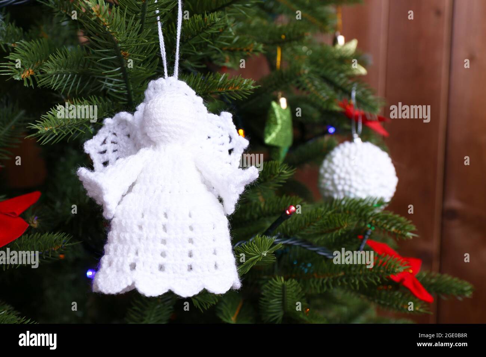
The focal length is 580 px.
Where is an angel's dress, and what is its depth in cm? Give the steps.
Location: (168, 233)
Edge pixels: (160, 294), (176, 147)
Apparent size = √((176 - 160)² + (294 - 147)²) = 148 px
Actual size ≈ 7.9 cm
Distance = focal length · actual size / apparent size = 580 · 7.9 / 148 = 31.0 cm
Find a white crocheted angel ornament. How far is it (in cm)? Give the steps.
Location: (166, 193)
Edge pixels: (163, 292), (170, 77)
Apparent size = √((170 - 163)² + (292 - 77)²) = 215 px
Actual size ≈ 11.9 cm
Distance = focal length · actual size / apparent size = 580 · 11.9 / 215 = 32.1 cm
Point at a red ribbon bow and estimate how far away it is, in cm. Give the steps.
Location: (406, 274)
Edge pixels: (360, 237), (432, 301)
Apparent size = √((432 - 360)² + (301 - 237)²) = 96 px
Actual size ≈ 6.6 cm
Distance = focal length · actual size / apparent size = 580 · 6.6 / 96 = 39.9 cm
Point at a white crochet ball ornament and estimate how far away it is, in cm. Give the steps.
Location: (358, 172)
Edge pixels: (320, 170), (396, 174)
Apparent size = √((396 - 320)² + (174 - 170)²) = 76 px
Actual size ≈ 5.4 cm
Distance = focal length · actual size / apparent size = 580 · 5.4 / 76 = 41.2 cm
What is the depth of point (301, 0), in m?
0.45
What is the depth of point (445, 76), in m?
0.60
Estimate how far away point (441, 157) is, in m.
0.61
